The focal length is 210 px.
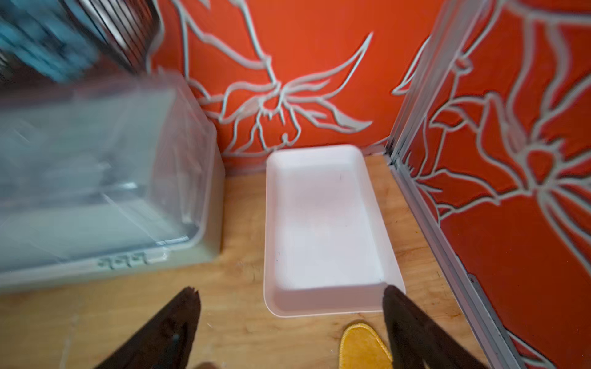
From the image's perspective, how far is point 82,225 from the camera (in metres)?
0.215

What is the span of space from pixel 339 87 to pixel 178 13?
0.265 metres

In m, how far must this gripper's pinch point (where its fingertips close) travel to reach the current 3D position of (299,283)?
0.249

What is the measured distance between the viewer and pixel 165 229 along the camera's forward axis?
0.235 metres

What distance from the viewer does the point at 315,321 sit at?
0.293 metres

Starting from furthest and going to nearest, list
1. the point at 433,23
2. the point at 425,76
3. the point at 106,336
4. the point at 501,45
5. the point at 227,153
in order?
the point at 227,153
the point at 425,76
the point at 433,23
the point at 106,336
the point at 501,45

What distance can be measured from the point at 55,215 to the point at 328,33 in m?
0.391

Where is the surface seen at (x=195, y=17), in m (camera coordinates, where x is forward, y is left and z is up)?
(0.271, 0.122, 0.199)

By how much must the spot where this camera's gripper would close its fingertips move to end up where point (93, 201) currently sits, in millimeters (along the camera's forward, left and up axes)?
(102, 188, 31)

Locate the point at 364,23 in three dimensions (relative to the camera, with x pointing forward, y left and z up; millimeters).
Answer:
(311, -113, 219)

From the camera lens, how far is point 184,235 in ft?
0.823

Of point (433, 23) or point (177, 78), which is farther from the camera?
point (433, 23)

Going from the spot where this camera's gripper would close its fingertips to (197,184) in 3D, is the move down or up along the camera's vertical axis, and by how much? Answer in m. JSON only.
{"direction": "up", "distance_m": 0.044}

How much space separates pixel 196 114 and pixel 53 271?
10.21 inches

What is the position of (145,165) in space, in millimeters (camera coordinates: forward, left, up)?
(214, 148, 14)

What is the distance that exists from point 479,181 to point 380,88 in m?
0.218

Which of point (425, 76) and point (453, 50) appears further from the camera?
point (425, 76)

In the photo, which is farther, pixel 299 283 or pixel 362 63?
pixel 362 63

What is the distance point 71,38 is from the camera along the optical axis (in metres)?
0.194

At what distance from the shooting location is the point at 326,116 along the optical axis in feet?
1.388

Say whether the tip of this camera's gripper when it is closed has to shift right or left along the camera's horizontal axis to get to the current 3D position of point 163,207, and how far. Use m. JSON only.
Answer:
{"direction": "left", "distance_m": 0.135}

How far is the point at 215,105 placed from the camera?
368 millimetres

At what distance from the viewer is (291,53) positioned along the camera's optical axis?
1.069 ft

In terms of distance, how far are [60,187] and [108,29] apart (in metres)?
0.150

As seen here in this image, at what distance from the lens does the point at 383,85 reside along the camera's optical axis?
1.282ft

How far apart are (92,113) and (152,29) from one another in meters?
0.121

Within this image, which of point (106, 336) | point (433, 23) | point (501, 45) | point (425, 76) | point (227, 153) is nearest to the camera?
point (501, 45)
